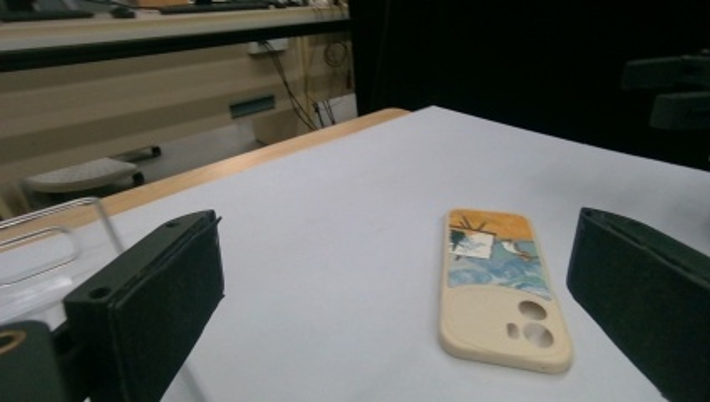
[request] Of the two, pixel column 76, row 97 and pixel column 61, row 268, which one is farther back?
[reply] pixel column 76, row 97
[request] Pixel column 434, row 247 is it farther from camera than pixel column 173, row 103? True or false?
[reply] False.
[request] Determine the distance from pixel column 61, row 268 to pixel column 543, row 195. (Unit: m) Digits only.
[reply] 0.476
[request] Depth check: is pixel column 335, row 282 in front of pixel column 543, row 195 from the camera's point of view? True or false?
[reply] True.
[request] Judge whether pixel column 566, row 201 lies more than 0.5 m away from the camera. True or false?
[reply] False.
